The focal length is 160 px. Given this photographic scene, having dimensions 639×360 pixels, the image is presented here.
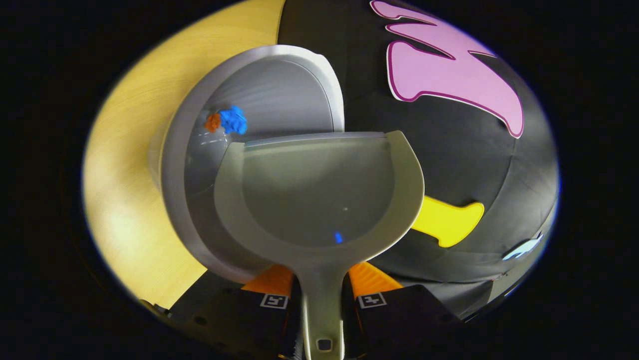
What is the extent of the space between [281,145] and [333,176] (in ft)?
0.231

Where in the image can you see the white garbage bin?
(174,165)

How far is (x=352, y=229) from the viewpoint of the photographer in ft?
0.498

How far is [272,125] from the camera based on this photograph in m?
0.201

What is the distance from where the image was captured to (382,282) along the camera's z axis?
0.275 feet

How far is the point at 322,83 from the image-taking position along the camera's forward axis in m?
0.156

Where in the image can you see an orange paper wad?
(213, 122)

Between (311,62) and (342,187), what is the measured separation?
6.39 inches

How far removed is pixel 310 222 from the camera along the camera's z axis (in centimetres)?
15.8

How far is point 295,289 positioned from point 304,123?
20.7 centimetres

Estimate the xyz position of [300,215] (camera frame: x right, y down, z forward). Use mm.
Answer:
(-20, 37, 161)

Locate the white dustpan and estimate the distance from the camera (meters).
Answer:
[320, 194], 0.169 meters

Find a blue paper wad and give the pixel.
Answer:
[232,119]

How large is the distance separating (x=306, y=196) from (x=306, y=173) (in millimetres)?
29

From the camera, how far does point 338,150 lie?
0.176 metres

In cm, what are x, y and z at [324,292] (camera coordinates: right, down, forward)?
(0.3, 8.6, 8.8)

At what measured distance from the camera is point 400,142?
0.167 metres

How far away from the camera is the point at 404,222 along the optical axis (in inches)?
4.96
